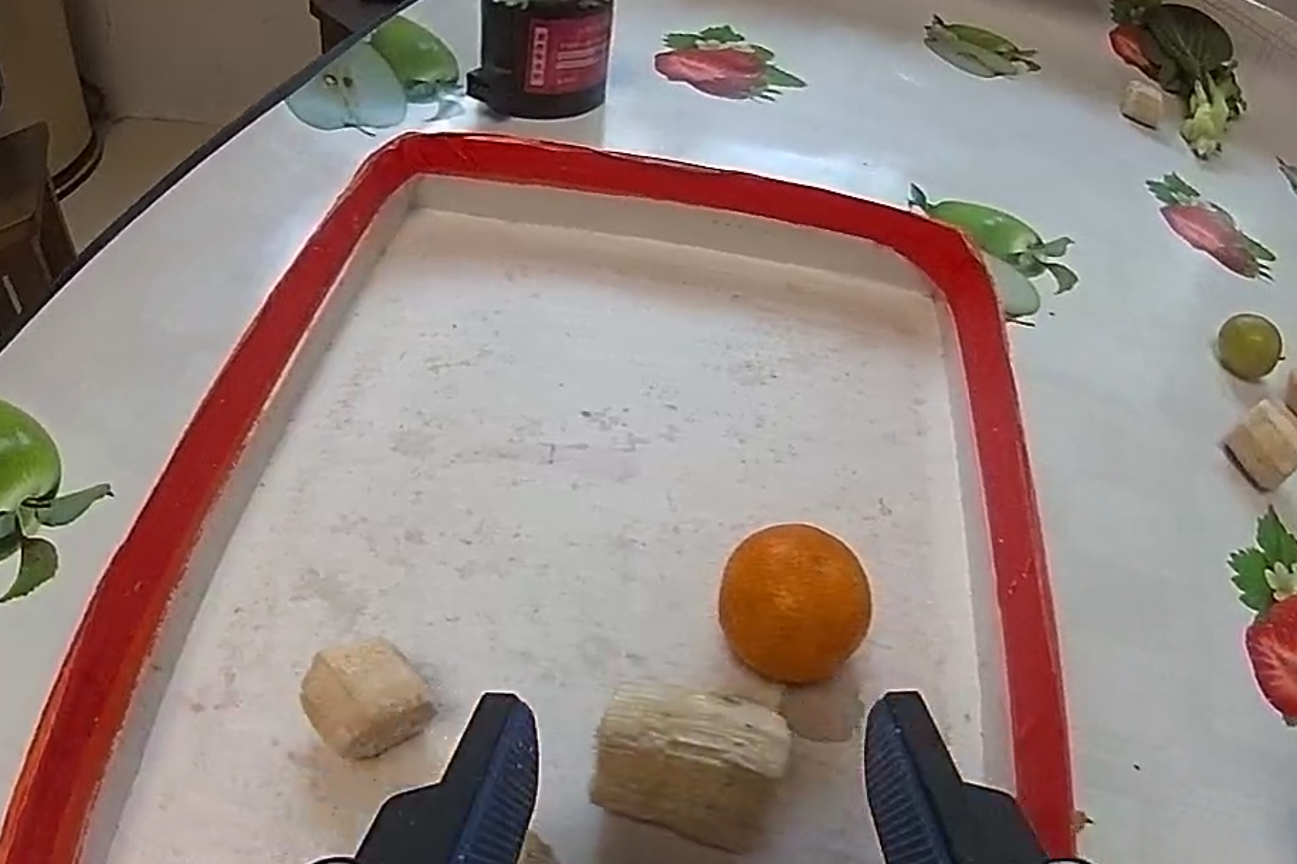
Prompt: How wide is the pale block, for grasping purposes?
Response: 1.4 in

Prompt: When you look at this picture and think about how far things are from the camera, which would you say is nearer, the red-rimmed tray or the orange?
Response: the orange

Prompt: How far into the scene is the pale block, counting from the camera?
Response: 6.2 in

Prompt: Could you work out the distance between the orange at (796, 603) and the pale block at (694, 766)?
Response: 1.7 in

